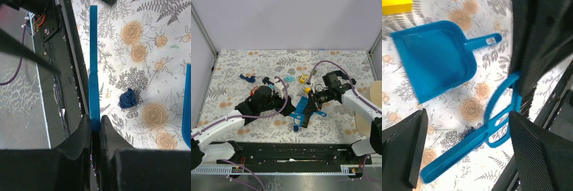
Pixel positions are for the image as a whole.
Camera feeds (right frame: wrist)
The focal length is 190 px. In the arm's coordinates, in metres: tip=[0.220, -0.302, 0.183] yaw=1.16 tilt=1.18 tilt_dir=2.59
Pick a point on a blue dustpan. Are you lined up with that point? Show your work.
Blue dustpan: pixel (435, 60)
Where the gripper would land if lowered vertically: (434, 127)
Error right in the picture: about -0.005 m
Error up in the picture: about 0.116 m
Picture right, in the arm's axes = (cos(yaw), sin(yaw)) = (cos(1.16), sin(1.16)) = (0.399, 0.917)
Picture up, in the arm's axes = (-sin(yaw), cos(yaw)) = (-0.917, 0.399)
Move = error right * picture right + error up * picture up = -0.005 * (0.399, 0.917) + 0.116 * (-0.917, 0.399) = (-0.108, 0.042) m
Goal = tip + move = (0.220, -0.302) + (-0.108, 0.042) = (0.112, -0.260) m
Length of the move = sqrt((-0.108)^2 + 0.042^2) = 0.116 m
Lined up (within 0.02 m)? 0.116 >= 0.02, so no
